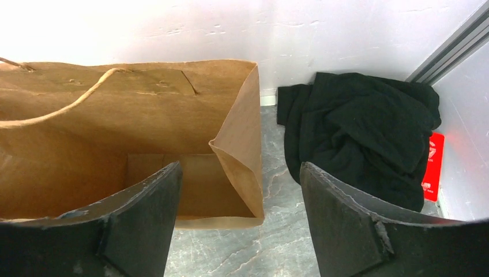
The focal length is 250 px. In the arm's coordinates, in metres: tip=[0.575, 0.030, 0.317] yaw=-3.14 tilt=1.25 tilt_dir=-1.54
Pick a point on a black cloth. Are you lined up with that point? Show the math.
Black cloth: pixel (364, 133)
Going straight down, the gripper lands at: (253, 210)
Offset right in the picture ~ 0.172 m
Offset up in the picture ~ 0.107 m
Picture right, in the arm's axes = (cos(yaw), sin(yaw)) = (cos(-3.14), sin(-3.14)) = (-1.000, -0.002)
Picture up, in the arm's axes = (-sin(yaw), cos(yaw)) = (0.002, -1.000)
Move = offset right * picture right + offset up * picture up = 0.172 * (-1.000, -0.002) + 0.107 * (0.002, -1.000) = (-0.172, -0.107) m
Goal = tip + move = (0.575, 0.030) + (-0.172, -0.107) = (0.403, -0.077) m
Distance to move = sqrt((-0.172)**2 + (-0.107)**2) = 0.203 m
Lined up (within 0.02 m)? 0.203 >= 0.02, so no
